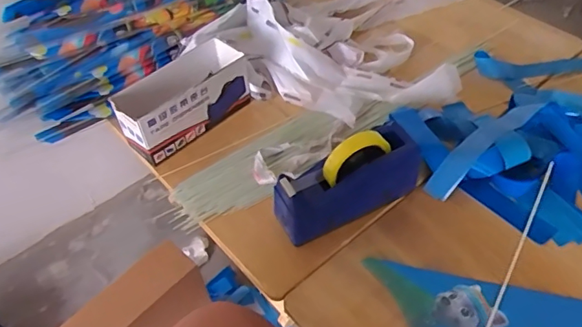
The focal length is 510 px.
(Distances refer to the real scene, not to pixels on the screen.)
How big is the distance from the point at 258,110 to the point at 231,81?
86 mm

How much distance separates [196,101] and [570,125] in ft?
1.934

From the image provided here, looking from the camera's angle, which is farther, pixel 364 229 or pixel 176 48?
pixel 176 48

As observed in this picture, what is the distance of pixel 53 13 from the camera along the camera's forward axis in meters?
0.947

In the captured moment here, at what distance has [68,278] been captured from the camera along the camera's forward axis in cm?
127.2

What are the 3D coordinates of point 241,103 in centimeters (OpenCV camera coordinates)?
(-8.6, -10.5, 88.6)

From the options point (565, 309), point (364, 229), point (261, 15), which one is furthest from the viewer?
point (261, 15)

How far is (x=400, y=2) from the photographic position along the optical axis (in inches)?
41.16

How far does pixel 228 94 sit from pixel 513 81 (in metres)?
0.497

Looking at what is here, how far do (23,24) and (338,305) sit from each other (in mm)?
750

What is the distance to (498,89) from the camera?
34.81 inches

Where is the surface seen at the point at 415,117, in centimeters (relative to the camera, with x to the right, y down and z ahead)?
(19.7, -7.2, 81.2)

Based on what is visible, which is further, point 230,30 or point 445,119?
point 230,30

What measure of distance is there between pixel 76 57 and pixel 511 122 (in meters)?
0.734

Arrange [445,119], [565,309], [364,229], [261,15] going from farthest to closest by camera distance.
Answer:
1. [261,15]
2. [445,119]
3. [364,229]
4. [565,309]

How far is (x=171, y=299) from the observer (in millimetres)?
853

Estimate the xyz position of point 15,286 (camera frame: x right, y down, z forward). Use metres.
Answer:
(-0.672, 0.300, 1.247)

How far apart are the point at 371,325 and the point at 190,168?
1.216 feet

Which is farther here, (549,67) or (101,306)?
(549,67)

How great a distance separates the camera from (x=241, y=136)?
0.902 m

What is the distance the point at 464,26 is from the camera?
998 millimetres

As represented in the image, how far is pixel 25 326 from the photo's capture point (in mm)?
1171

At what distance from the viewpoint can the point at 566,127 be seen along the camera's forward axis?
80.5 centimetres
